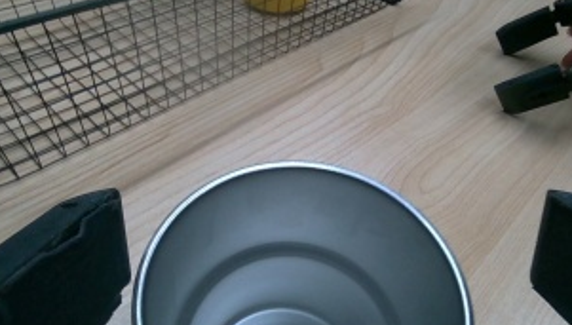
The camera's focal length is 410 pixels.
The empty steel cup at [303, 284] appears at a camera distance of 0.162 metres.
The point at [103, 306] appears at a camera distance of 0.076 metres.
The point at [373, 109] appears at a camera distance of 0.283 metres.
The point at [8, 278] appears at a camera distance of 0.055 metres.
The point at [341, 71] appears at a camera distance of 0.310 metres.
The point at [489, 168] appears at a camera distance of 0.253 metres.
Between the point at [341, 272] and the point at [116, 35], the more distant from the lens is the point at [116, 35].
